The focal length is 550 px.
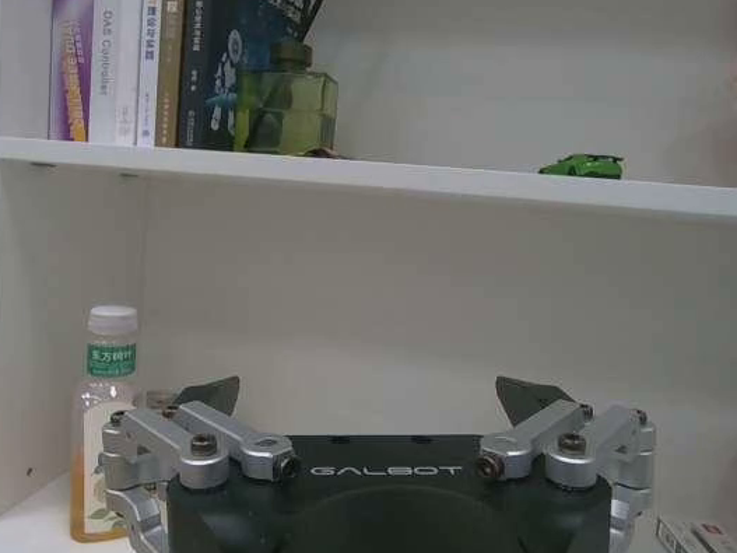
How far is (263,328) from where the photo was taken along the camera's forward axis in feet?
2.197

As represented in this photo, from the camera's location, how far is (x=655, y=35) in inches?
22.55

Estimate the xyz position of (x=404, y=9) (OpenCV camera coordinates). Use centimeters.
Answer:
(4.0, -29.7, 60.5)

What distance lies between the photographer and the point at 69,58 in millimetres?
481

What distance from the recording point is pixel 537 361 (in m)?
0.628

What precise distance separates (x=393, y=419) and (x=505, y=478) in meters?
0.544

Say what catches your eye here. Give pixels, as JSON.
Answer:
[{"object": "squat green glass bottle", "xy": [284, 111]}, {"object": "small clear bottle", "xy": [91, 457]}]

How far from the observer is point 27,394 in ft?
1.656

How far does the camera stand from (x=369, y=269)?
644 mm

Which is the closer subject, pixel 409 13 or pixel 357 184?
pixel 357 184

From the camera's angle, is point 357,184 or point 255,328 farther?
point 255,328

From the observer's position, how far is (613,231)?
23.69 inches

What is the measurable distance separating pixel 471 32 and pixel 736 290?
0.390m

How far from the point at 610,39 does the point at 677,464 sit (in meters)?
0.460

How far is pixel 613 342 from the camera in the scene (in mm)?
614

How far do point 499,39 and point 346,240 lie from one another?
27.7 centimetres

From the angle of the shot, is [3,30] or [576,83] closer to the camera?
[3,30]

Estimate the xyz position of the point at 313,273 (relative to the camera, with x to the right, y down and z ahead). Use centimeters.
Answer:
(-6.6, -0.4, 65.3)
